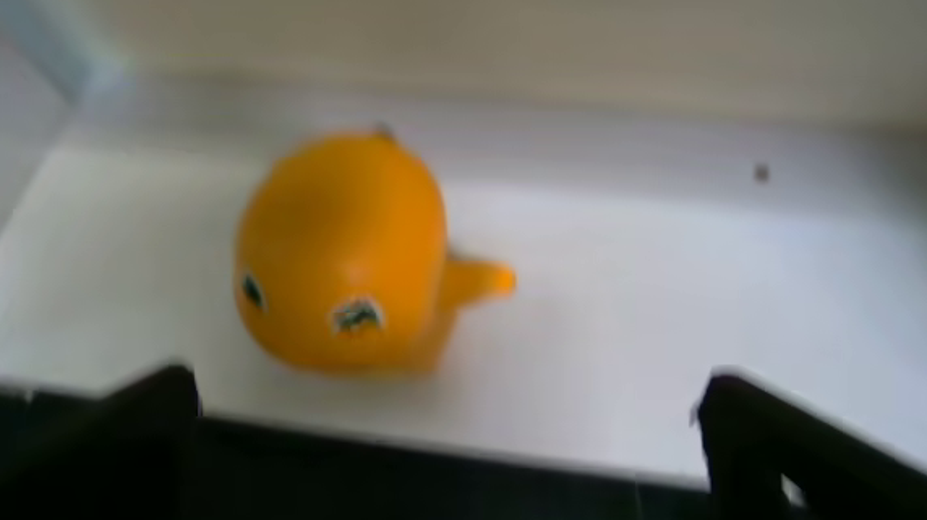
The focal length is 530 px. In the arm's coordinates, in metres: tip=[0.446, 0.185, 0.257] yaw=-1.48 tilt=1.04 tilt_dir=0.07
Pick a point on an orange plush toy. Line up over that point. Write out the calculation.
Orange plush toy: at (342, 255)
Spot straight below the gripper: (422, 515)
Error right in the image ≈ -0.023 m
Error up in the image ≈ 0.050 m
Image right, in the arm's axes = (cos(yaw), sin(yaw)) = (cos(-1.48), sin(-1.48)) = (0.091, -0.996)
Image up, in the arm's axes = (-sin(yaw), cos(yaw)) = (0.996, 0.091)
Move = error right × image right + error up × image up = -0.023 × (0.091, -0.996) + 0.050 × (0.996, 0.091) = (0.048, 0.027) m
Target = tip + move = (0.446, 0.185) + (0.048, 0.027) = (0.494, 0.212) m
Distance to move = √(0.048² + 0.027²) = 0.055 m
Lined up already (within 0.02 m)? 0.055 ≥ 0.02, so no
